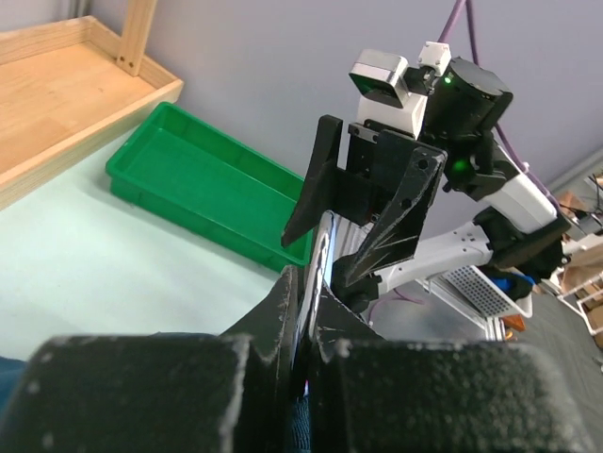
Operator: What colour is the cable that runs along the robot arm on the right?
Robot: The cable is purple.
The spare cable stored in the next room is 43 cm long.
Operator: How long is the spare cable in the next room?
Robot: 43 cm
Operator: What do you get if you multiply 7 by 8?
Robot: Multiplying 7 by 8 gives 56.
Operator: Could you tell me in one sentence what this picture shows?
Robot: A robot arm with a black two-fingered gripper reaches over a pale work surface that holds a green plastic tray and a wooden tray, with another dark gripper in the foreground.
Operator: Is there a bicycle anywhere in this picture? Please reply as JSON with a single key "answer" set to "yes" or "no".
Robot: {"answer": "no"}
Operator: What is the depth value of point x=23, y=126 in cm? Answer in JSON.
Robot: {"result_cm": 60}
